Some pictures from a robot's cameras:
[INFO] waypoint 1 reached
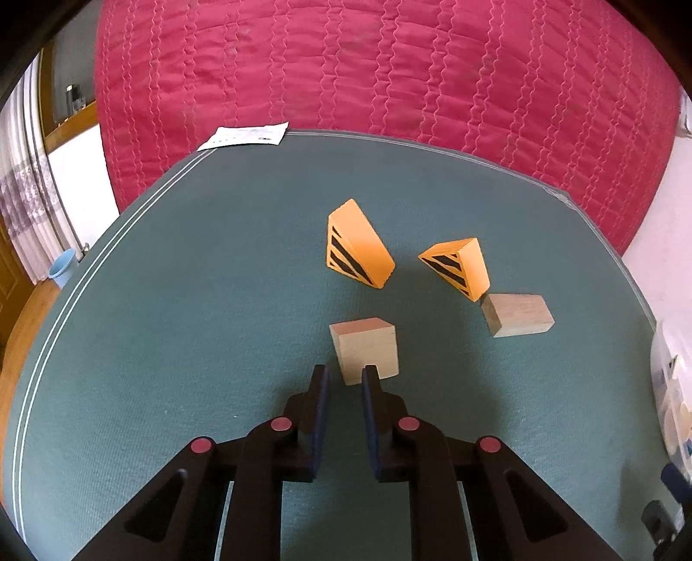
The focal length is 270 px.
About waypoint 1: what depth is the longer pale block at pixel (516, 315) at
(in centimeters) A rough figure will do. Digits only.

16

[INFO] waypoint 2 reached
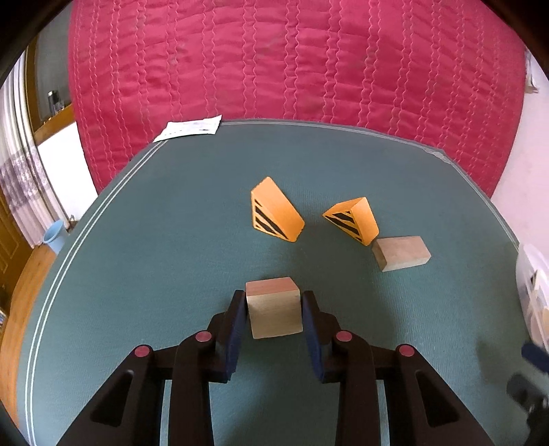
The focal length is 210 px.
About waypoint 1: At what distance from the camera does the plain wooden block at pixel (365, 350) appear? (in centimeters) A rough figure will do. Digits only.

13

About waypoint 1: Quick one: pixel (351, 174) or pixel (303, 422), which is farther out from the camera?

pixel (351, 174)

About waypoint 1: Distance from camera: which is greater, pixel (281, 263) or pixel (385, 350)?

pixel (281, 263)

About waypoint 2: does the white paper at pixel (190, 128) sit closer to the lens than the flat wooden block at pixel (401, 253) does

no

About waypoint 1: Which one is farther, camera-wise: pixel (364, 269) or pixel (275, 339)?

pixel (364, 269)

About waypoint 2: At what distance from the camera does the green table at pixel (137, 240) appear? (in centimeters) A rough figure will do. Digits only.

19

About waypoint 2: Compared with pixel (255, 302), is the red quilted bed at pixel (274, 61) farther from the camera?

yes

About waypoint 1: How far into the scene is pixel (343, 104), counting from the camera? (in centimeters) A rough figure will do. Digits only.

41

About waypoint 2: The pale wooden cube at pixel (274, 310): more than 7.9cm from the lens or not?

yes

